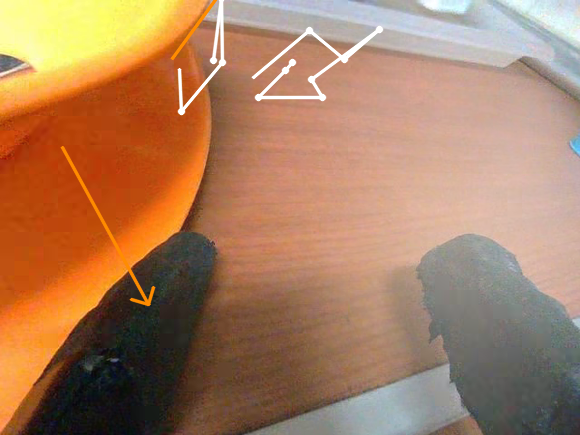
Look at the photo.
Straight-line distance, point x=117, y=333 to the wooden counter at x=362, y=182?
Around 11.6 cm.
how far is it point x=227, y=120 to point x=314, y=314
Around 9.2 cm.
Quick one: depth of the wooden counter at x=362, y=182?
Around 15.4 cm.
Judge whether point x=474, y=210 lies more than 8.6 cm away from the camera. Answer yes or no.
Yes.
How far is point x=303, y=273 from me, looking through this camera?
Around 11.6 cm.
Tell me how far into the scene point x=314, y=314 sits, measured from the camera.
Around 10.8 cm.
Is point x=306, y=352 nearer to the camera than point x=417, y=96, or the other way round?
Point x=306, y=352.
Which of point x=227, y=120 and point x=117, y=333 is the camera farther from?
Point x=227, y=120.
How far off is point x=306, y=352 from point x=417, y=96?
Around 18.9 cm.
